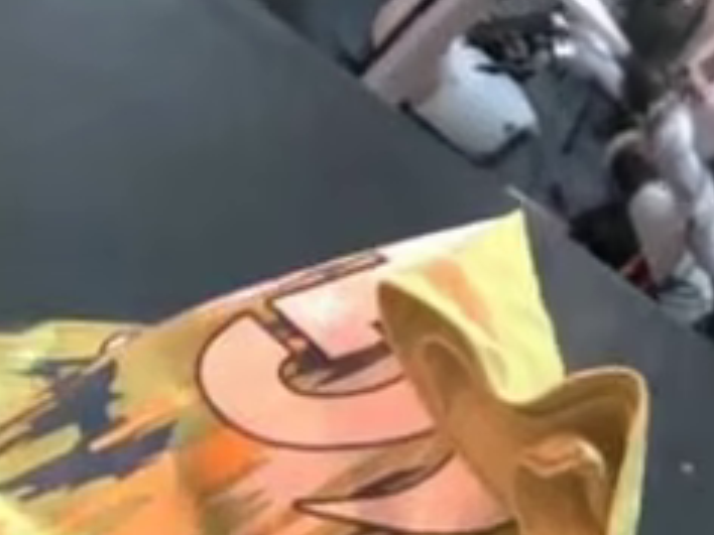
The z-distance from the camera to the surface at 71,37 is 43.2 cm.
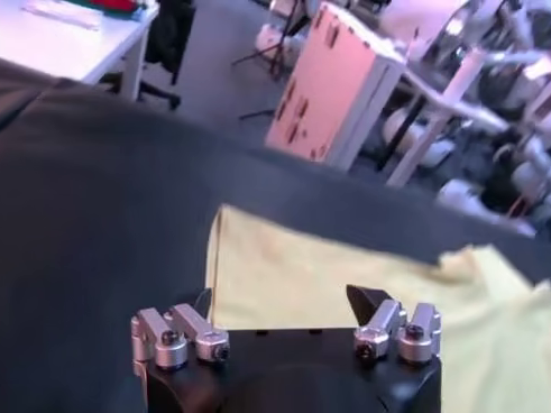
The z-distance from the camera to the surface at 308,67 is 161.7 cm.
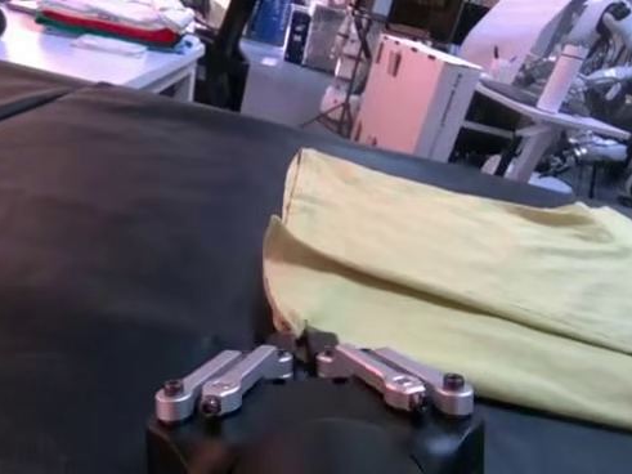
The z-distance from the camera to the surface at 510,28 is 244.4 cm.
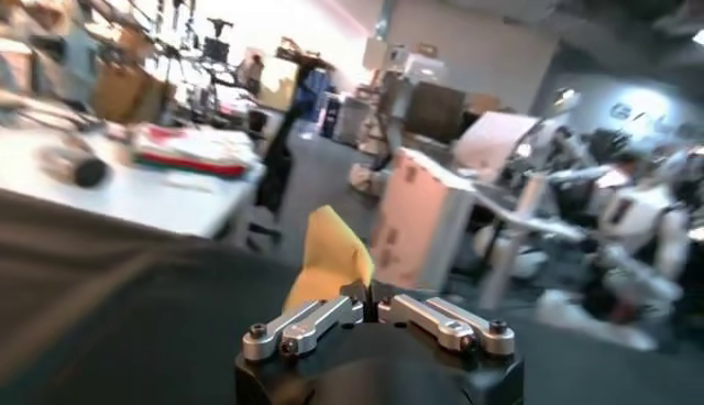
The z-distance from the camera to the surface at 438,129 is 222.9 cm.
